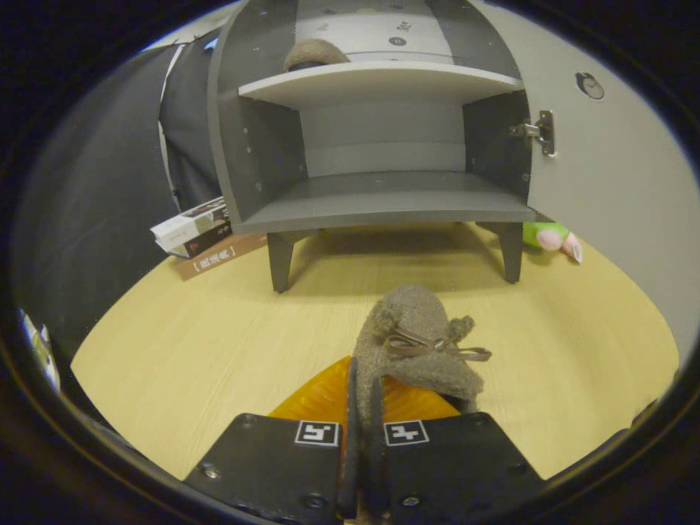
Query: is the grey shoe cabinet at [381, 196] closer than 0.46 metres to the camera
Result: Yes
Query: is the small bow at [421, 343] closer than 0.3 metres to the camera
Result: Yes
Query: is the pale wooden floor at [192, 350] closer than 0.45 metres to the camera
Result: Yes
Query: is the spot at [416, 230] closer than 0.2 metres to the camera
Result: No
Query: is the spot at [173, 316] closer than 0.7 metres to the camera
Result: Yes
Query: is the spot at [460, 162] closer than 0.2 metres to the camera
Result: No
